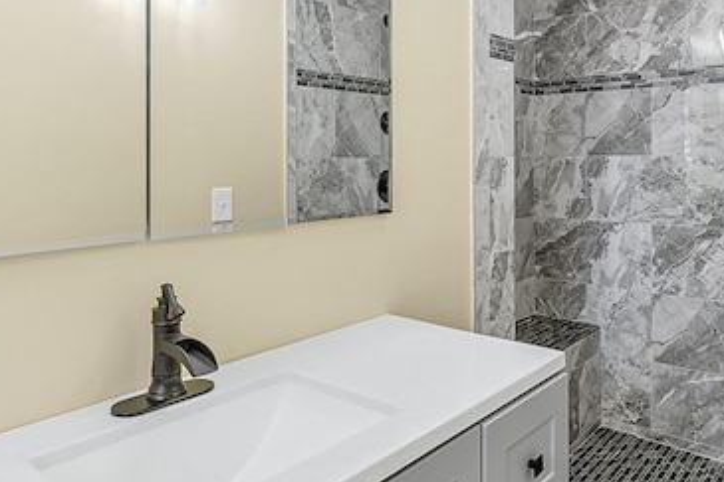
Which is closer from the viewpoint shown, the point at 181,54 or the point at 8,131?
the point at 8,131

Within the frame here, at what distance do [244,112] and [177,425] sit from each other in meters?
0.65

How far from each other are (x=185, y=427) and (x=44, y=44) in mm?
672

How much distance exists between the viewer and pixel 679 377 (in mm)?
2813

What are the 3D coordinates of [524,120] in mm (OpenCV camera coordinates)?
(820, -607, 3223)

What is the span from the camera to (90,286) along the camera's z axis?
1.19 metres

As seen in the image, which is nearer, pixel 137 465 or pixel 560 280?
pixel 137 465

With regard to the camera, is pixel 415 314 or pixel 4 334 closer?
pixel 4 334

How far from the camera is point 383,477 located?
3.06 feet

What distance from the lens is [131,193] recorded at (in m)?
1.24

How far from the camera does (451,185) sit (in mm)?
1928

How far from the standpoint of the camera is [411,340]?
1.52m

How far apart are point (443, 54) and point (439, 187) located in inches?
15.0

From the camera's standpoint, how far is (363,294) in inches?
67.1

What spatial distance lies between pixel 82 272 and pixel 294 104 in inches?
23.4

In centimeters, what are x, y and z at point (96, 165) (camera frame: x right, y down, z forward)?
(-46, -13, 118)

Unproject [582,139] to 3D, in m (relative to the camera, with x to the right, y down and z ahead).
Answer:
(1.06, -0.49, 3.07)

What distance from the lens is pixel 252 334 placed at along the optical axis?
1451mm

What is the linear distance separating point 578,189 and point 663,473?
1.33m

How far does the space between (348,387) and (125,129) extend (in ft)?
2.03

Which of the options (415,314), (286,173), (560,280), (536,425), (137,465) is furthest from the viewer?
(560,280)

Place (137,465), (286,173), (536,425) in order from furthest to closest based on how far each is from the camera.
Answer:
(286,173) > (536,425) > (137,465)

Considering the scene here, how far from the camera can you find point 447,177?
6.28 ft
